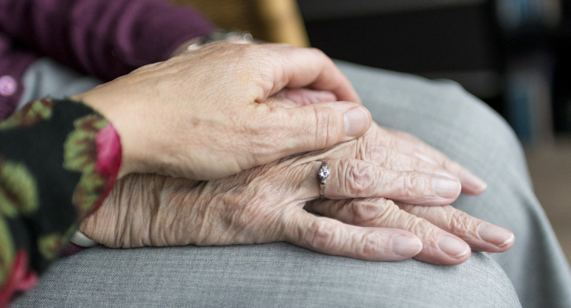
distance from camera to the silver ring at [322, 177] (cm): 37.2
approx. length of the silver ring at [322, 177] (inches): 0.7
